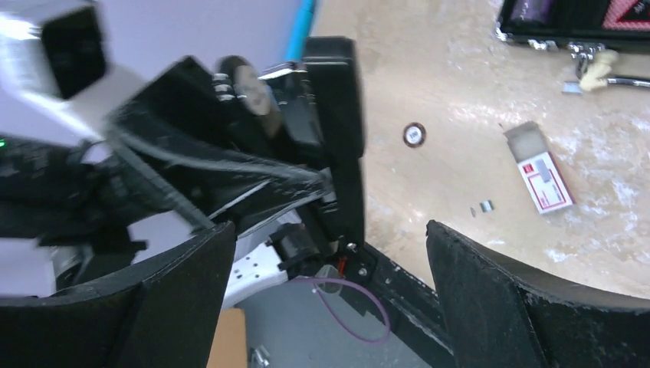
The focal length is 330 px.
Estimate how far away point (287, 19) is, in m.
0.69
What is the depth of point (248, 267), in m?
0.52
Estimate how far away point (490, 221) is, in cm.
45.8
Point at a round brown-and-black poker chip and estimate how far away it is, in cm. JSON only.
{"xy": [414, 130], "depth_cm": 53.1}
